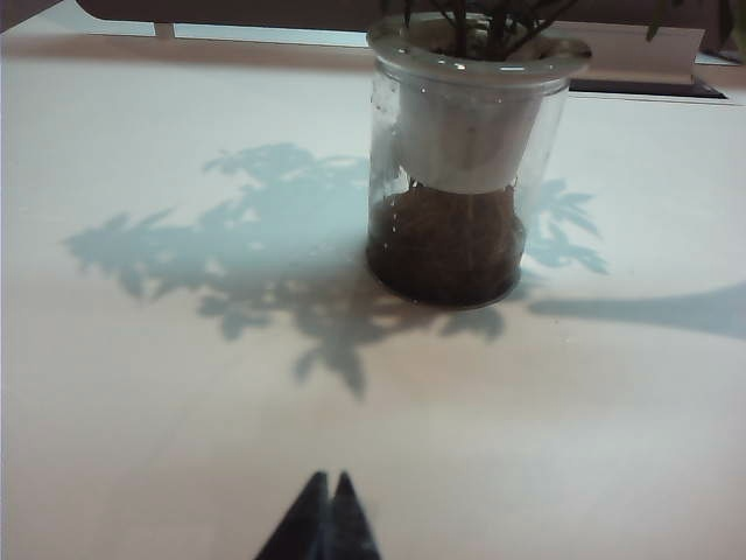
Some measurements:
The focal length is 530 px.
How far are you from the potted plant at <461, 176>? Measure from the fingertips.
0.213 m

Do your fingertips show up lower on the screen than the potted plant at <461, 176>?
yes

